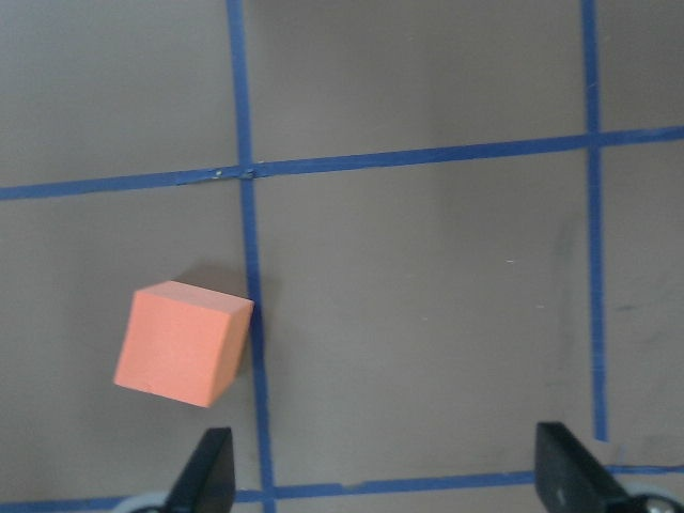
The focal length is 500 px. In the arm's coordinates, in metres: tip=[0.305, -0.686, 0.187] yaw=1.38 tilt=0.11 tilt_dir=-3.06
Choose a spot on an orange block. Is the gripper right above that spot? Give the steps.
Orange block: pixel (184, 344)
Going straight down, the gripper lands at: (372, 340)
Gap right in the picture ≈ -0.114 m
Gap up in the picture ≈ 0.009 m
Picture right, in the arm's axes = (cos(yaw), sin(yaw)) = (cos(1.38), sin(1.38)) = (0.190, 0.982)
Picture up, in the arm's axes = (-sin(yaw), cos(yaw)) = (-0.982, 0.190)
Move = gap right * picture right + gap up * picture up = -0.114 * (0.190, 0.982) + 0.009 * (-0.982, 0.190) = (-0.030, -0.110) m
New position = tip + move = (0.305, -0.686) + (-0.030, -0.110) = (0.275, -0.796) m
Distance to move = sqrt((-0.030)^2 + (-0.110)^2) = 0.114 m
Lined up (within 0.02 m)? 0.114 >= 0.02, so no
